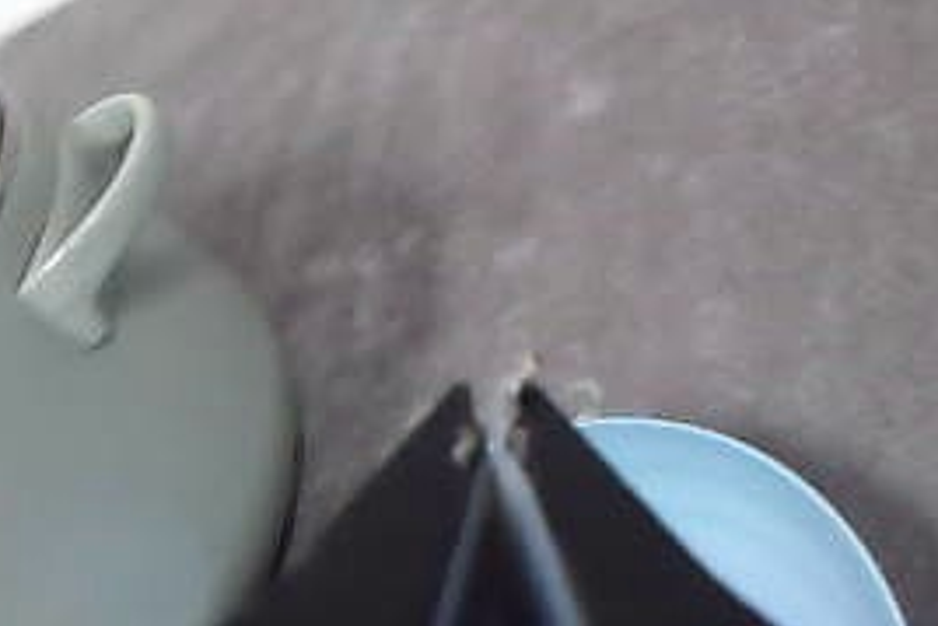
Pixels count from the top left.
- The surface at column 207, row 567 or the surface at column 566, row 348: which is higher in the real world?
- the surface at column 207, row 567
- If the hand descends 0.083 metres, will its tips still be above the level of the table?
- yes
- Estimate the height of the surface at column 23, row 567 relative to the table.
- approximately 0.084 metres
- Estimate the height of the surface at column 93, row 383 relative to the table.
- approximately 0.091 metres
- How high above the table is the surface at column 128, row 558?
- approximately 0.061 metres
